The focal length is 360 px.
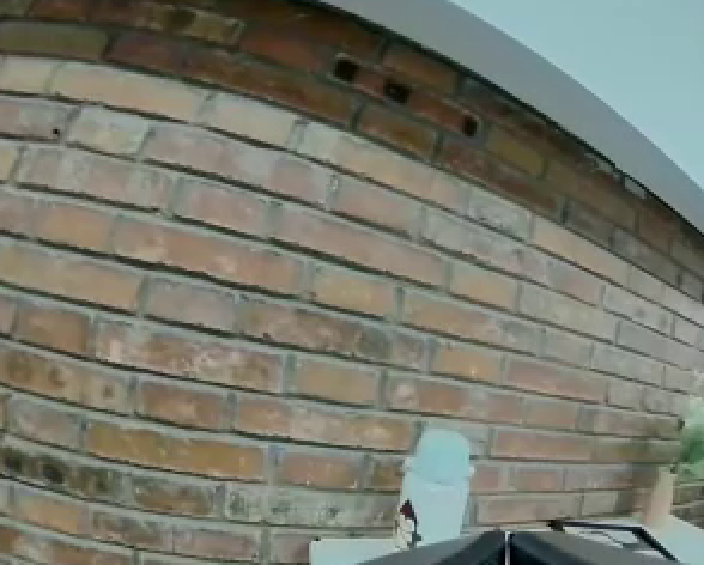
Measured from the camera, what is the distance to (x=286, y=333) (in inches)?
18.09

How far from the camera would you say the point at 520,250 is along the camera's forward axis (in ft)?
1.70

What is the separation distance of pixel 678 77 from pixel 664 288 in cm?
42.1

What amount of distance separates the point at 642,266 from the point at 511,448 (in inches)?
17.86

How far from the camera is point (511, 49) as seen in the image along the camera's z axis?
1.339 ft

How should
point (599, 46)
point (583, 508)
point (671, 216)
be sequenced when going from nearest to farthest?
1. point (599, 46)
2. point (583, 508)
3. point (671, 216)

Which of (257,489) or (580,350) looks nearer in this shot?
(257,489)

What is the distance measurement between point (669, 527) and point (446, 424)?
0.56m

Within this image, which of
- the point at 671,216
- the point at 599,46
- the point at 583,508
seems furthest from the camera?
the point at 671,216

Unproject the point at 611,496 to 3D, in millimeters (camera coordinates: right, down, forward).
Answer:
(487, 423, 499)

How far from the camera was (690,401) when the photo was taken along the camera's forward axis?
0.46m

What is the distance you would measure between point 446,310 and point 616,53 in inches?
18.07

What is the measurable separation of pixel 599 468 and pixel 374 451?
1.452ft

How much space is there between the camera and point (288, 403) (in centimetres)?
44.9

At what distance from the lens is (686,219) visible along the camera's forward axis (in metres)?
0.54

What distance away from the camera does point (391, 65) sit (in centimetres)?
51.2

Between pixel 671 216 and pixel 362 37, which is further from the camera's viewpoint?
pixel 671 216

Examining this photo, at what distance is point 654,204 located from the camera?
1.892ft

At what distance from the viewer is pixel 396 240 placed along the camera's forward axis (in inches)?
19.32

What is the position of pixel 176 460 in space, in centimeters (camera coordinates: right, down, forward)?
(-22.7, 20.1, 42.4)

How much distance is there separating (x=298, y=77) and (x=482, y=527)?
27.90 inches

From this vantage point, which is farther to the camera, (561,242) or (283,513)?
(561,242)

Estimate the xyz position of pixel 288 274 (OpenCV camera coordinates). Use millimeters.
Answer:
(-76, -11, 467)
